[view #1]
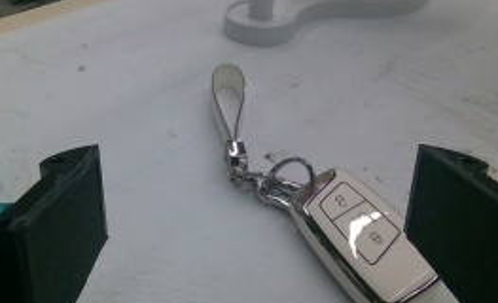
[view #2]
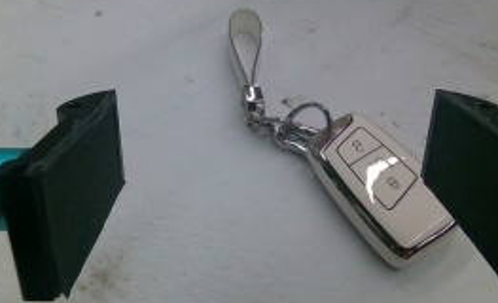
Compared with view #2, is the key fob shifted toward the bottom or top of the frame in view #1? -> bottom
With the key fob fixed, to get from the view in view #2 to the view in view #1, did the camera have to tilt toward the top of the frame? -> yes
